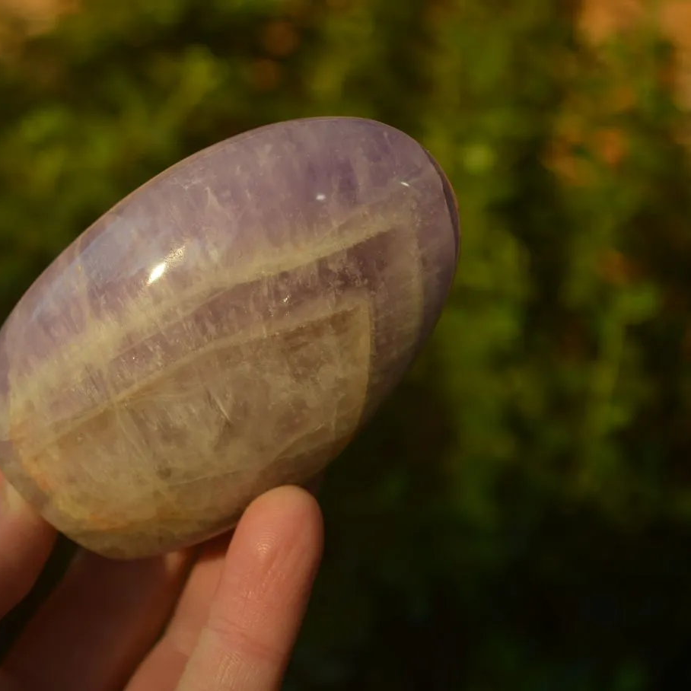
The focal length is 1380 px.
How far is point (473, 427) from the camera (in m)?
0.325
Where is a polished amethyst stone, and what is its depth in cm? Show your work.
Pixel: (218, 333)
Edge pixels: (19, 491), (434, 163)
Span in pixels = √((434 − 19)² + (491 − 163)²) = 529 px
True span ≈ 9.0 cm
Distance from the camera = focal length × true span ÷ span in pixels = 1380 × 9.0 ÷ 529 = 23.5 cm
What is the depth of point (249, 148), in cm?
23.5
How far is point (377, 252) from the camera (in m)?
0.231
